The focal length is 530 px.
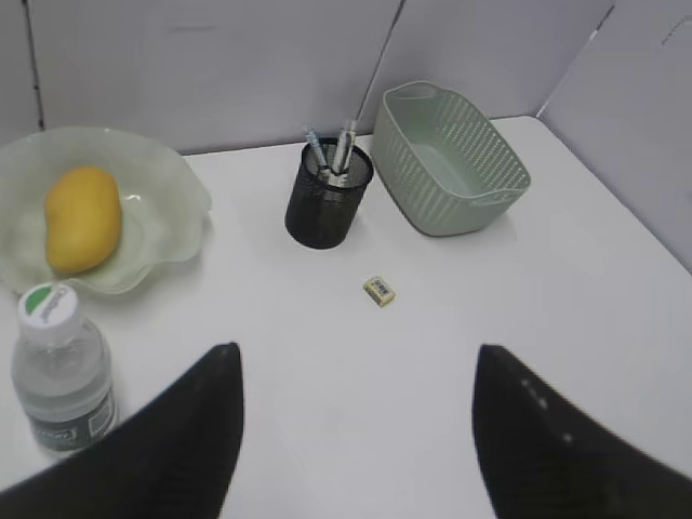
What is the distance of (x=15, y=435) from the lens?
16.19 inches

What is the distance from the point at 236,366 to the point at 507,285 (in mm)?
594

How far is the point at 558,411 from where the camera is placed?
8.8 centimetres

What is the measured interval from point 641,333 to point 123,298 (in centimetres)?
60.6

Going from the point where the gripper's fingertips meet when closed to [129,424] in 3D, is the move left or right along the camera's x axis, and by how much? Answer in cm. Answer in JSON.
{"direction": "left", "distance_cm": 3.7}

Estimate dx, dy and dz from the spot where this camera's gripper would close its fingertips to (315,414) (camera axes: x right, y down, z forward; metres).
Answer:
(-0.031, 0.124, 0.366)

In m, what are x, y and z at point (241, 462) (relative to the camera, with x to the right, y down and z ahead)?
(-0.086, 0.184, 0.442)

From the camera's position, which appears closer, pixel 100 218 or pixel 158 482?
pixel 158 482

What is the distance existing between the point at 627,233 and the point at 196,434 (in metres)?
0.84

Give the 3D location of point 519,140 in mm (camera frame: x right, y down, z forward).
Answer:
(289, -166, 890)

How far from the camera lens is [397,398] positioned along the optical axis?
0.52 m

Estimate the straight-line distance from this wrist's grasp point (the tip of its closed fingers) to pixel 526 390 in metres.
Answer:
0.04

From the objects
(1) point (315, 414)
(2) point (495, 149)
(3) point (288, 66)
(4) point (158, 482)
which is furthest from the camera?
(2) point (495, 149)

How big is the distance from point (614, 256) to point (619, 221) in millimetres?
86

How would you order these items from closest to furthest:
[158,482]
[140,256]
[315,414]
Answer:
[158,482], [315,414], [140,256]

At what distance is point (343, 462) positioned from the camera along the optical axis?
0.46m

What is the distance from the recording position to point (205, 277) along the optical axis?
550 mm

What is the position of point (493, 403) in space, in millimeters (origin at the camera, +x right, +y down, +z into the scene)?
(29, 32, 104)

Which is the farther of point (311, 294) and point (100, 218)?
point (311, 294)

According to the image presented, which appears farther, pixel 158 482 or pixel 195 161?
pixel 195 161

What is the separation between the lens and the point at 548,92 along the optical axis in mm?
929

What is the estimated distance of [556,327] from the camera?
25.11 inches

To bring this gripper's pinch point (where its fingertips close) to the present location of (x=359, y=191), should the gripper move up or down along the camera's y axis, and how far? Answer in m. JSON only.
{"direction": "up", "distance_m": 0.086}

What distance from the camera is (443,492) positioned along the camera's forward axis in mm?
471

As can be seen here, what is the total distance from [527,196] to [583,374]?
0.943 feet

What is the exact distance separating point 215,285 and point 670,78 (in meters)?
0.68

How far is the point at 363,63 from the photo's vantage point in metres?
0.68
